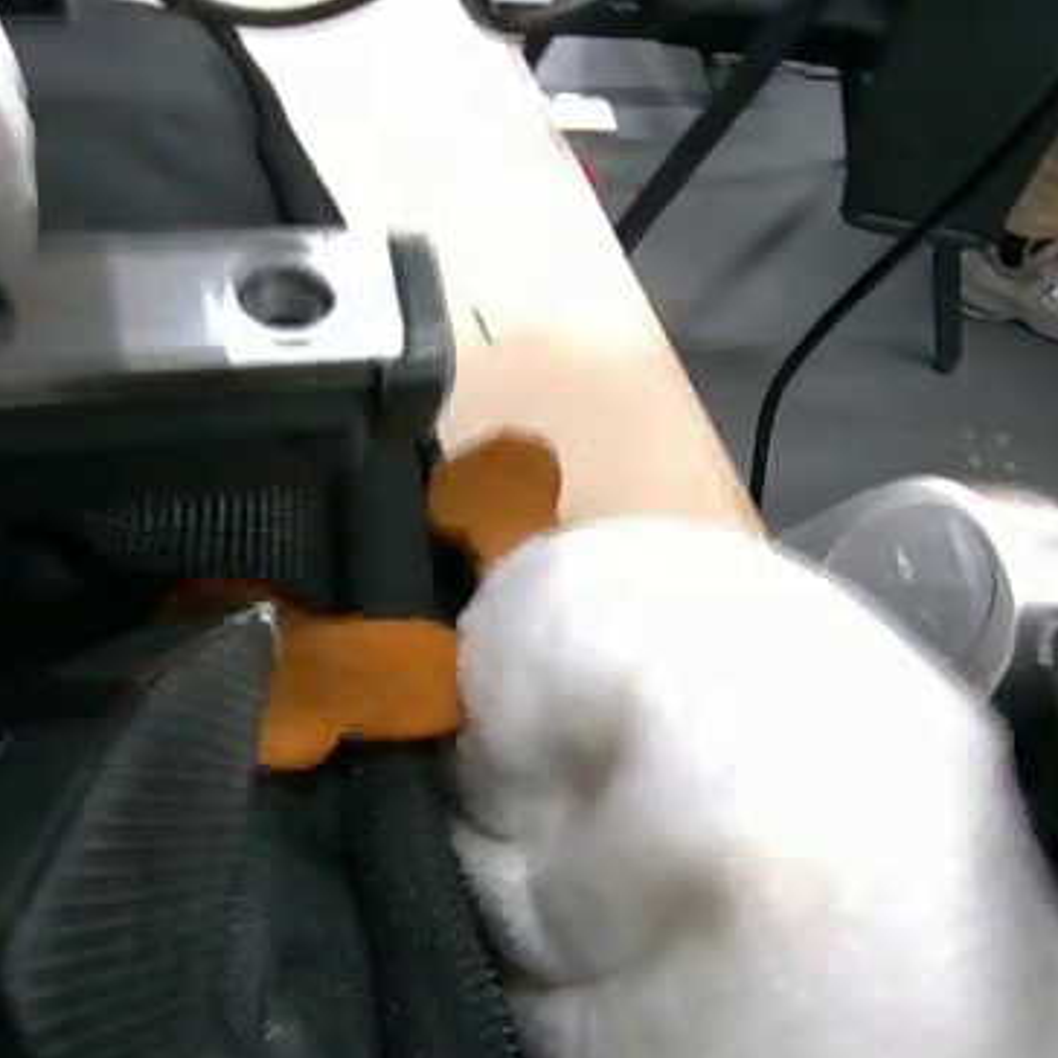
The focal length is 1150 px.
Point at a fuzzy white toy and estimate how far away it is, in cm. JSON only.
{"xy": [812, 1004], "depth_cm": 8.9}
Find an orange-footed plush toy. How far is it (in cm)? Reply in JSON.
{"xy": [358, 678], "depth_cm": 11.0}
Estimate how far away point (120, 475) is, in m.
0.102
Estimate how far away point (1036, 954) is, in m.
0.092
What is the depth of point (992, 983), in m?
0.090
